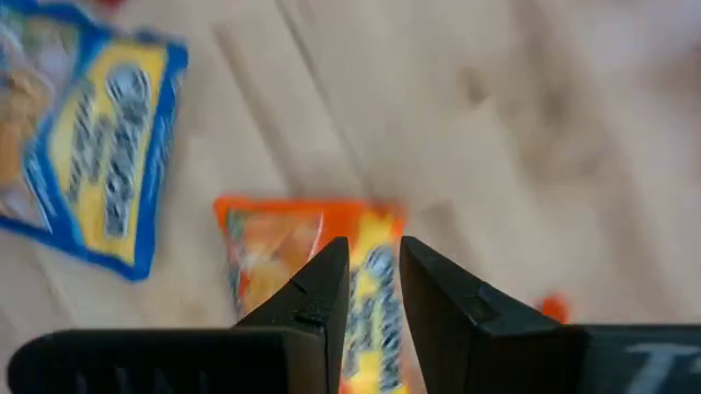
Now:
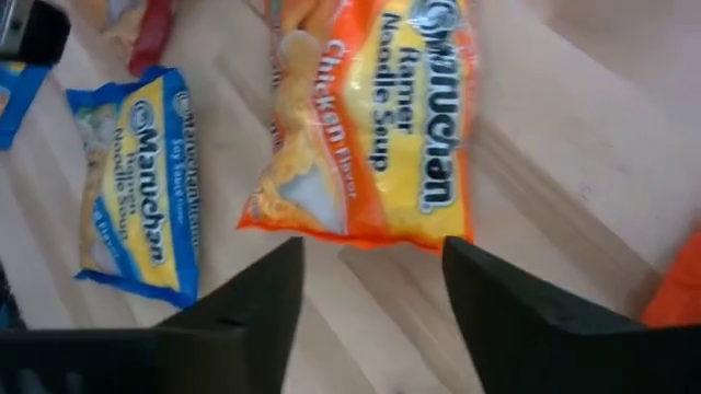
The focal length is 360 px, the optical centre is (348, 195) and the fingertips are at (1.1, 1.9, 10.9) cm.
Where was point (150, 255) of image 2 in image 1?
[105, 226]
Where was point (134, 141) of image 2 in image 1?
[112, 106]
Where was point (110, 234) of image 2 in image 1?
[48, 191]
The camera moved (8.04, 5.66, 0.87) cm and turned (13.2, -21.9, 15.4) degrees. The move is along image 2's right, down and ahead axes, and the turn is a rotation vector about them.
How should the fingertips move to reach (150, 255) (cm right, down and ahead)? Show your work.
Same point in image 1: (105, 226)
Lens distortion: small
With the camera's turn undone = (105, 226) rotated by (-13.2, 21.9, -15.4) degrees = (286, 343)
Parallax in x = 286 - 150 = 136 px
Pixels from centre = 286 - 348 = -62 px
Depth = (focal length * move right - pixels from centre * move ahead) / parallax = (360 * 8.04 - (-62) * 0.87) / 136 = (2894.4 - (-53.94)) / 136 = 2948.34 / 136 = 21.7 cm
Right of the camera ~ -12.1 cm
Down from the camera ~ 3.7 cm
Offset = (right, down, depth) - fingertips = (-12.1, 3.7, 21.7) - (1.1, 1.9, 10.9) = (-13.2, 1.8, 10.8) cm
If I closed now, would that point be between the fingertips? no
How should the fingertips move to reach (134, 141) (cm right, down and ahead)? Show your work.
Same point in image 1: (112, 106)
Lens distortion: small
With the camera's turn undone = (112, 106) rotated by (-13.2, 21.9, -15.4) degrees = (274, 236)
Parallax in x = 274 - 134 = 140 px
Pixels from centre = 274 - 348 = -74 px
Depth = (focal length * move right - pixels from centre * move ahead) / parallax = (360 * 8.04 - (-74) * 0.87) / 140 = (2894.4 - (-64.38)) / 140 = 2958.78 / 140 = 21.1 cm
Right of the camera ~ -12.7 cm
Down from the camera ~ -3.2 cm
Offset = (right, down, depth) - fingertips = (-12.7, -3.2, 21.1) - (1.1, 1.9, 10.9) = (-13.8, -5.1, 10.2) cm
If I closed now, would that point be between the fingertips? no
